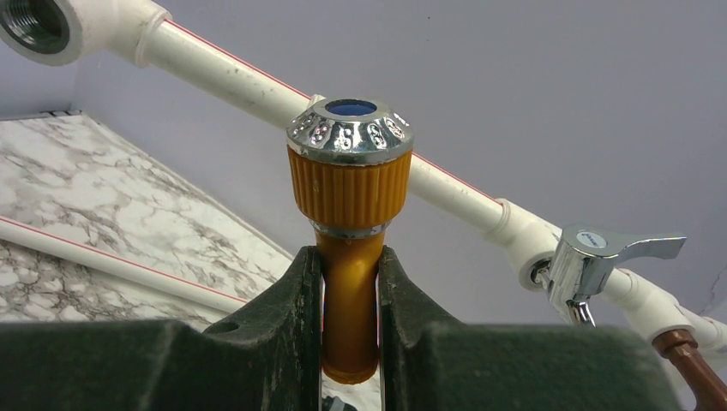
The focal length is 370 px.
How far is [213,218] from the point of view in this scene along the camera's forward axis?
0.705 meters

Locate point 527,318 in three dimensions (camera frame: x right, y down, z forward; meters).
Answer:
(0.293, 0.200, 0.670)

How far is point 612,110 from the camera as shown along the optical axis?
529 mm

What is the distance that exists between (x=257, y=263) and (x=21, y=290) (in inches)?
12.61

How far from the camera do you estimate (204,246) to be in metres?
0.634

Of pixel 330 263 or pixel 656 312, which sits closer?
pixel 330 263

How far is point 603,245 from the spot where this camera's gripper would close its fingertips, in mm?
141

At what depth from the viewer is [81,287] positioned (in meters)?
0.461

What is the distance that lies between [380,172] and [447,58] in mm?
522

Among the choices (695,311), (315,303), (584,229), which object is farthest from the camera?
(695,311)

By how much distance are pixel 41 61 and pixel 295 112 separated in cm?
11.4

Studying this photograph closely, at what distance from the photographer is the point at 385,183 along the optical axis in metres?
0.106

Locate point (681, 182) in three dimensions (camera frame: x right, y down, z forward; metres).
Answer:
(0.461, -0.036, 0.538)

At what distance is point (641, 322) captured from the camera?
297mm

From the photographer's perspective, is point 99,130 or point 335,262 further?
point 99,130

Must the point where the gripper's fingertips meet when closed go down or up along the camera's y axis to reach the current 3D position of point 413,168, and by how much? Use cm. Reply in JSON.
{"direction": "up", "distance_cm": 4.4}

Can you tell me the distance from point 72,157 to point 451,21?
66.3cm

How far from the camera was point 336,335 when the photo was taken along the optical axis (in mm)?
124

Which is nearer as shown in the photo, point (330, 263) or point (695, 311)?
point (330, 263)

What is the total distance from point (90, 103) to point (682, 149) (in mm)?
1059

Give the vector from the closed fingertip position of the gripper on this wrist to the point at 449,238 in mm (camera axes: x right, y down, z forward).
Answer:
(153, 36, 509)

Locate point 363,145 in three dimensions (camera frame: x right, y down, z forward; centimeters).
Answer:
(-0.1, -1.7, 9.9)

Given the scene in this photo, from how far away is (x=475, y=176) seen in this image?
0.611 m

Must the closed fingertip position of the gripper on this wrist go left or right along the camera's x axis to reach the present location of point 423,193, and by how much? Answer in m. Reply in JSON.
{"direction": "right", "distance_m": 0.043}

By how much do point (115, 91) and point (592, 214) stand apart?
0.908 m

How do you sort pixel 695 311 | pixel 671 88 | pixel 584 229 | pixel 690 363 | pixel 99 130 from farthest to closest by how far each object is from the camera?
pixel 99 130, pixel 695 311, pixel 671 88, pixel 690 363, pixel 584 229

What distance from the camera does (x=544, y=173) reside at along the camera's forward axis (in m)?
0.581
